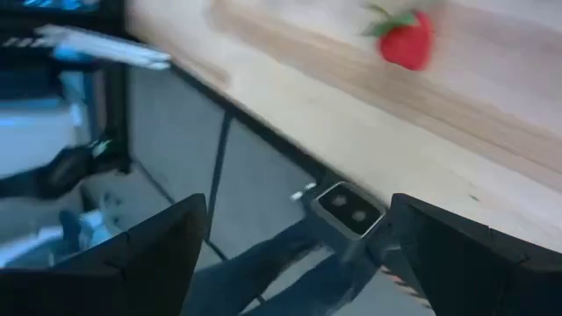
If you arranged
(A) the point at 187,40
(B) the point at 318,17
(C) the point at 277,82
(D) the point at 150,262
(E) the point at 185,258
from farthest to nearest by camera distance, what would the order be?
(A) the point at 187,40 > (C) the point at 277,82 > (B) the point at 318,17 > (E) the point at 185,258 > (D) the point at 150,262

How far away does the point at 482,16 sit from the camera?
6.16 inches

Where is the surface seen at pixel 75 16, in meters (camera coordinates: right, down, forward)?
(-0.276, -0.191, 0.383)

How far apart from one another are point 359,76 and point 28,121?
395.6cm

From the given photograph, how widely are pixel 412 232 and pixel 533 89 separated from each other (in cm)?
12.0

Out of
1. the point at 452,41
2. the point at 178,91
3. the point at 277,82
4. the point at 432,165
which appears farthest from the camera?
the point at 178,91

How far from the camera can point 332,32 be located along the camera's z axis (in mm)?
216

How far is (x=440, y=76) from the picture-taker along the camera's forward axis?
0.18 meters

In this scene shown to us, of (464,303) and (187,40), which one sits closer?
(464,303)

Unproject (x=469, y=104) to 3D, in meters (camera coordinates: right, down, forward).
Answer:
(0.114, -0.032, 0.171)

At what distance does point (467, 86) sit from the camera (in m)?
0.17

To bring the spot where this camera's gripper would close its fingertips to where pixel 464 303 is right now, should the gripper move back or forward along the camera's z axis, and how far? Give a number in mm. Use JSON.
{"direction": "back", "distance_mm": 32}

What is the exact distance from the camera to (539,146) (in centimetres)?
15.5

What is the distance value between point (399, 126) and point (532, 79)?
0.07 m

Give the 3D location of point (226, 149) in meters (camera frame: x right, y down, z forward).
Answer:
(-0.064, -0.010, 0.348)

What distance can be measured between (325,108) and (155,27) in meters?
0.28

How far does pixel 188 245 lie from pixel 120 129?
534 millimetres

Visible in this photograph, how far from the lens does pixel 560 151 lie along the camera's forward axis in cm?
15.0

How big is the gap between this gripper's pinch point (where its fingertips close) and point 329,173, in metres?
0.15

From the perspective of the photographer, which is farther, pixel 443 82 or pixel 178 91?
pixel 178 91

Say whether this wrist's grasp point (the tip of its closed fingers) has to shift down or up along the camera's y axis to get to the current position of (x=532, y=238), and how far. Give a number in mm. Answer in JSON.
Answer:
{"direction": "down", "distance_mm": 29}

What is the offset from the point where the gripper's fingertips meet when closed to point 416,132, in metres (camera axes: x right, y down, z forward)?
(0.083, -0.035, 0.086)

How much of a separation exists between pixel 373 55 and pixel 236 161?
0.20m

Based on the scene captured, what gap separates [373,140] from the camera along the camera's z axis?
0.712ft

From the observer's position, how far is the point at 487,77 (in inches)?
6.37

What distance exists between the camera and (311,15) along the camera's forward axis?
0.22m

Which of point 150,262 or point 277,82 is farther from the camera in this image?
point 277,82
